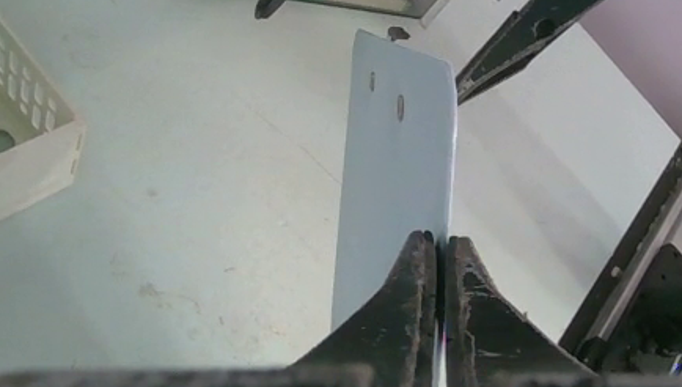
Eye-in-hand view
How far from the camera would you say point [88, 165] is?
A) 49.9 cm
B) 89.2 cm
A
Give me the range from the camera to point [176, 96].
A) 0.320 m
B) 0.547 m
B
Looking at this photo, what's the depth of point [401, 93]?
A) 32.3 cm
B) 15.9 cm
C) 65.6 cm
B
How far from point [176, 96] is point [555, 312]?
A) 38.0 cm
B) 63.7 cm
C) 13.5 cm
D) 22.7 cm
A
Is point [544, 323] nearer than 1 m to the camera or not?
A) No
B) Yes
B
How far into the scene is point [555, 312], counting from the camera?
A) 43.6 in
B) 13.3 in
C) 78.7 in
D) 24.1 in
D
